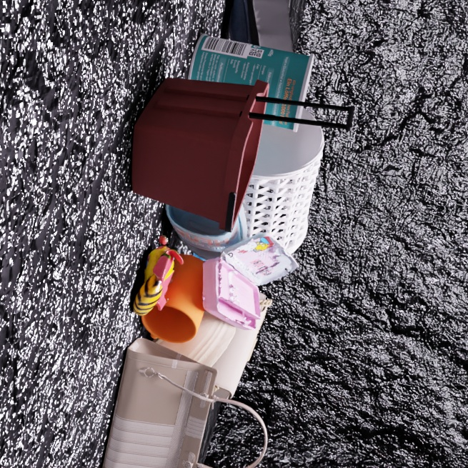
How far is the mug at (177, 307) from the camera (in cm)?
90.9
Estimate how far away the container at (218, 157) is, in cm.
67.2
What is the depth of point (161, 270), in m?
0.797
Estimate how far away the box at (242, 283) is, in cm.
93.5
